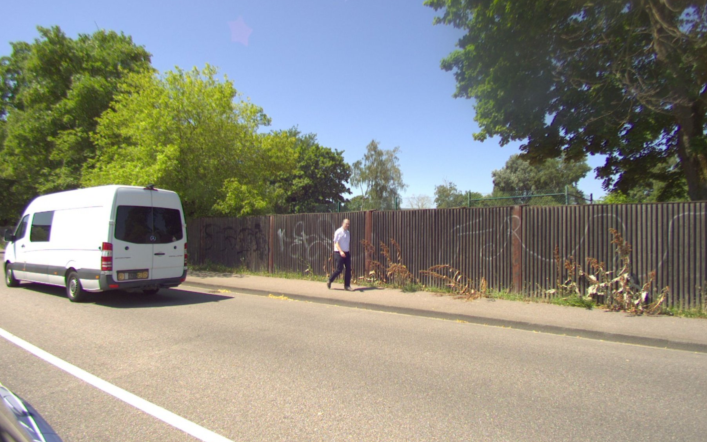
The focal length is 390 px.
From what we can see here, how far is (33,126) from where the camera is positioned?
60.9ft

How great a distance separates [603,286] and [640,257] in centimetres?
103

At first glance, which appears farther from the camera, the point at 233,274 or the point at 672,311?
the point at 233,274

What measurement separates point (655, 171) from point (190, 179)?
20571 mm

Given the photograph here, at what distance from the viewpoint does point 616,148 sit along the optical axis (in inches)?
562

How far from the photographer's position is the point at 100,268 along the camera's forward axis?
7866 millimetres

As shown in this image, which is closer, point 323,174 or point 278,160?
point 278,160

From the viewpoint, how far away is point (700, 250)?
7407 mm

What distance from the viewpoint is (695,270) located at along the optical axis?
7418 millimetres

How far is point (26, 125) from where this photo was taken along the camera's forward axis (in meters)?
19.4

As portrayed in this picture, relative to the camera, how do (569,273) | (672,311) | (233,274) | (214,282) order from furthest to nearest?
(233,274)
(214,282)
(569,273)
(672,311)

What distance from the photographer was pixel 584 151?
14.9 m

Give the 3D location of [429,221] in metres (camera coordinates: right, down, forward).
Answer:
(1.96, 0.02, 10.28)

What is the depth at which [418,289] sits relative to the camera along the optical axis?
988cm

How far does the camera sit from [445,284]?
386 inches

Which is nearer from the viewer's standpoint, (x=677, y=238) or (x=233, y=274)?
(x=677, y=238)

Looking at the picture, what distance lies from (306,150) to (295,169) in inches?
1908

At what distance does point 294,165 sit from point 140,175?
8.58 m

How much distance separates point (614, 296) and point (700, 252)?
168 cm

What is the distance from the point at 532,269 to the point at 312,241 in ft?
21.1

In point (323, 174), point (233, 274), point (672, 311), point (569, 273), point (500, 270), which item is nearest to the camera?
point (672, 311)

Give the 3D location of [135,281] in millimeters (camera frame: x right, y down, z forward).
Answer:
(-4260, 1142, 7480)

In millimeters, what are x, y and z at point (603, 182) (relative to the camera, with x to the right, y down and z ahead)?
(10987, -1628, 17641)
